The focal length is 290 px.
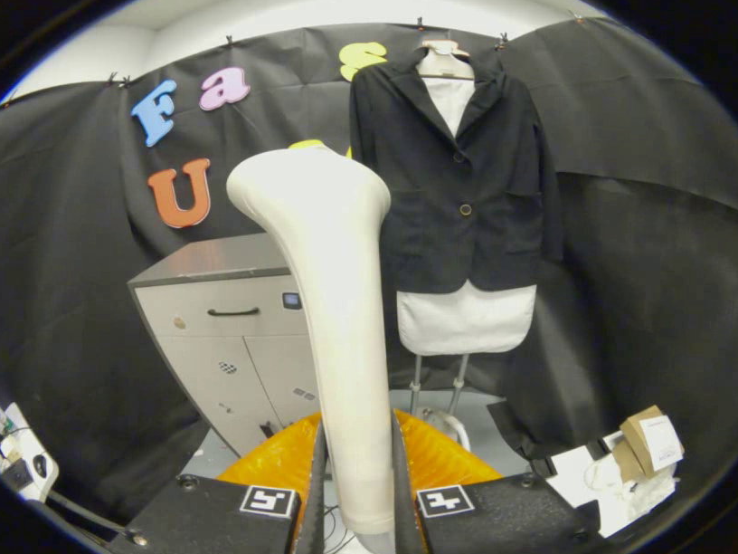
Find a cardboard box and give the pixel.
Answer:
[651,443]

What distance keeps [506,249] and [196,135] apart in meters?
1.129

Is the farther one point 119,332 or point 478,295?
point 119,332

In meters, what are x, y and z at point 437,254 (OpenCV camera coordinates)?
(0.140, -0.054, 0.590)

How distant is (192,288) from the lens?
0.508 m

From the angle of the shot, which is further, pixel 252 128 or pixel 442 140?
pixel 252 128

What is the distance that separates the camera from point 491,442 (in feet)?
3.304

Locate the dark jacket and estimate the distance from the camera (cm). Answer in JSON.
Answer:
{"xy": [473, 192], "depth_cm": 55.8}

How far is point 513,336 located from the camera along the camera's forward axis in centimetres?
63.1

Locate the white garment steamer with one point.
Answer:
(332, 310)

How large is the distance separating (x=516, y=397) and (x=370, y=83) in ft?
5.039

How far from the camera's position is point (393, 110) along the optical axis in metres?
0.507

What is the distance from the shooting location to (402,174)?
556 mm

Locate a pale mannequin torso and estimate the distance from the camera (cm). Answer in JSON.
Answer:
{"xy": [466, 319], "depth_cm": 62.0}

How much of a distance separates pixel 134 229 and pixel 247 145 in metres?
0.618

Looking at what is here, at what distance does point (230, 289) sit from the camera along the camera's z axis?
0.516 metres

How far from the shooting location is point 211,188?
3.136 ft

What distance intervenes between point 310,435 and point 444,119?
647 millimetres

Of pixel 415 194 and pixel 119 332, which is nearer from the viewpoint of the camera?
pixel 415 194

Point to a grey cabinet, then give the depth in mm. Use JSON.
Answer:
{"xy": [221, 329], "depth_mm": 552}

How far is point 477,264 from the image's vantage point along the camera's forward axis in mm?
600

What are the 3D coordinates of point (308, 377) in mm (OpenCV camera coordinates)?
(-137, 259, 618)
